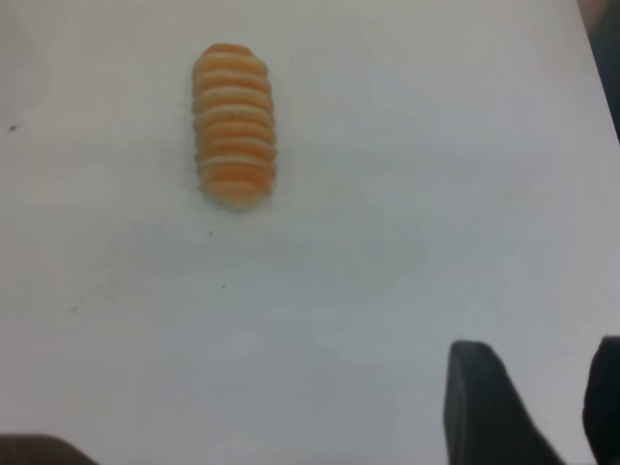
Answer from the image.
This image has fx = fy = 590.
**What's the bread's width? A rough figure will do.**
63 millimetres.

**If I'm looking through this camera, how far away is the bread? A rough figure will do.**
447 millimetres.

